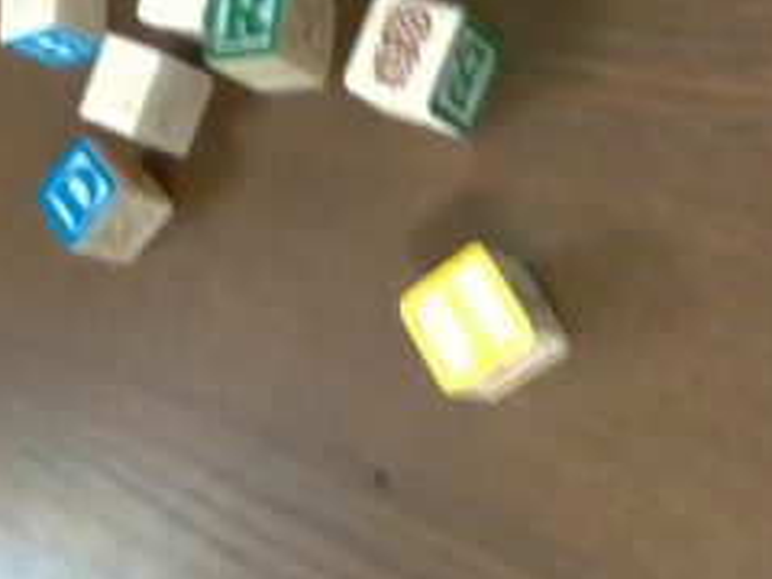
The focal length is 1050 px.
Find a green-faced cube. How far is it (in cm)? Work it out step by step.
Position in the image: (272, 8)
Opposite edges: (205, 29), (331, 29)
Apparent span = 331 − 205 = 126 px
Actual span ≈ 4.2 cm
Depth = focal length × actual span / apparent span = 1050 × 4.2 / 126 = 35.0 cm
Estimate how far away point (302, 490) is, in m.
0.345
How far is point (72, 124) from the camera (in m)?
0.421
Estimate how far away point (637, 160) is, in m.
0.297
